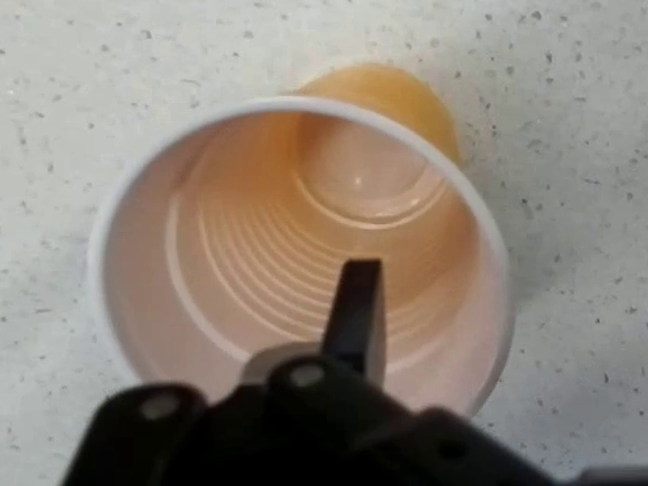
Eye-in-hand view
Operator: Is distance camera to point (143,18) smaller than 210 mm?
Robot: nope
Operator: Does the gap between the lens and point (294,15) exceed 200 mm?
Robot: yep
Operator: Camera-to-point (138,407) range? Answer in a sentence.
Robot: Point (138,407) lies at roughly 111 mm from the camera.
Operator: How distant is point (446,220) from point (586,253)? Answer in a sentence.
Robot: The actual distance between point (586,253) and point (446,220) is close to 56 mm.
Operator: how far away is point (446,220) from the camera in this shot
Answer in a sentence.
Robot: Point (446,220) is at a depth of 280 mm.
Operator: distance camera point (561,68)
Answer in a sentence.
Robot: The z-distance from the camera to point (561,68) is 268 mm.
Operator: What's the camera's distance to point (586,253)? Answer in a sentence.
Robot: Point (586,253) appears at a camera distance of 292 mm.
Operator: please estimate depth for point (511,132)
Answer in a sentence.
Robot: Point (511,132) lies at roughly 280 mm from the camera.
